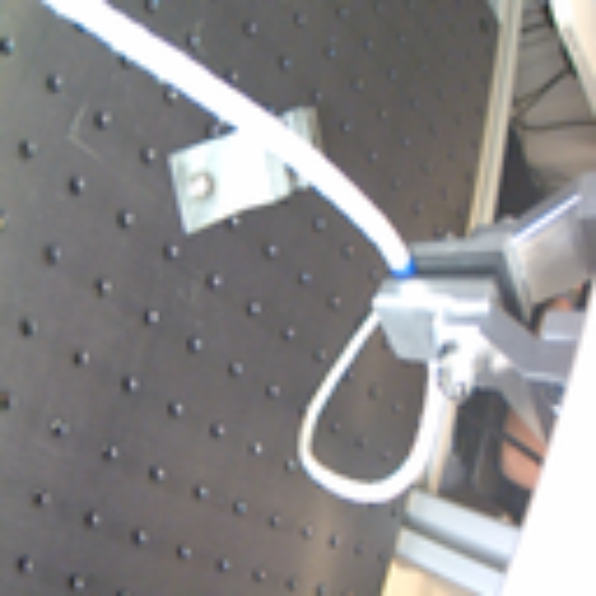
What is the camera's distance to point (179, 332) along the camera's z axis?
0.733ft

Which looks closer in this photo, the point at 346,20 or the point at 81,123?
the point at 81,123

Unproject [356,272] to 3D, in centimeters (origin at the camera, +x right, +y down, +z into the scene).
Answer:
(3.6, -1.3, 29.0)

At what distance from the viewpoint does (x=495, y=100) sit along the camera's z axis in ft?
1.32

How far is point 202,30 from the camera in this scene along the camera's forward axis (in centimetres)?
22.3

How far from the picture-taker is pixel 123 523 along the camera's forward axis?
8.20 inches

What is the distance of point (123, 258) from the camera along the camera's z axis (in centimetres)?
20.6

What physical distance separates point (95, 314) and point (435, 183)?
0.777ft

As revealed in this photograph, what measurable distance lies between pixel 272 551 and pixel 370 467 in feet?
0.26

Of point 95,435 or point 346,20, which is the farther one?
point 346,20

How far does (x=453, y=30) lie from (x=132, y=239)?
10.81 inches

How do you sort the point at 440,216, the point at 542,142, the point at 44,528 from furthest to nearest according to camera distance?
the point at 542,142, the point at 440,216, the point at 44,528

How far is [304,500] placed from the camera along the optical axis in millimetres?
273

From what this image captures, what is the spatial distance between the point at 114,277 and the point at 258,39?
117mm

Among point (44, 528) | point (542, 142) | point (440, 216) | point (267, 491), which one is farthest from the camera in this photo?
point (542, 142)

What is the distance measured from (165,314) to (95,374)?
1.49 inches

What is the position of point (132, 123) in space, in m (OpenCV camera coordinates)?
(-0.071, -0.059, 0.205)

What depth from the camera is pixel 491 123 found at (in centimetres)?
39.9

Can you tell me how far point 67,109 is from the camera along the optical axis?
0.614 feet

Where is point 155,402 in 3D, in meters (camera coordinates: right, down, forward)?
(-0.063, 0.034, 0.217)

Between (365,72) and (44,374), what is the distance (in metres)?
0.22

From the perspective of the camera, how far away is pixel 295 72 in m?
0.26

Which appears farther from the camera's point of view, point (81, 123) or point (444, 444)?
point (444, 444)
